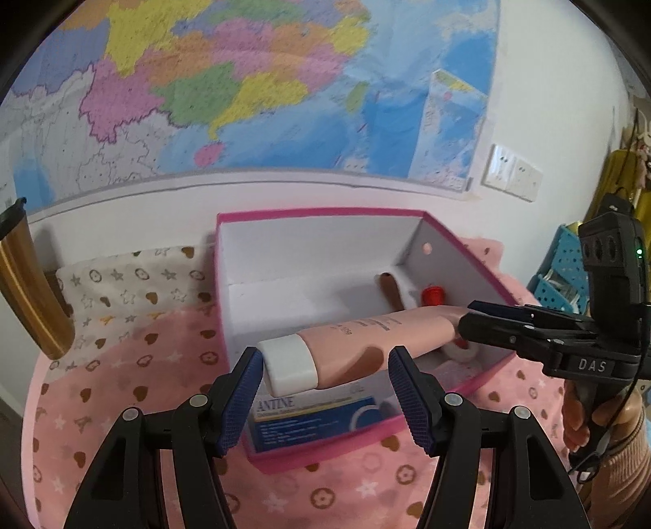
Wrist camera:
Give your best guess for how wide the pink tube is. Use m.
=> 0.032
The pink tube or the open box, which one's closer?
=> pink tube
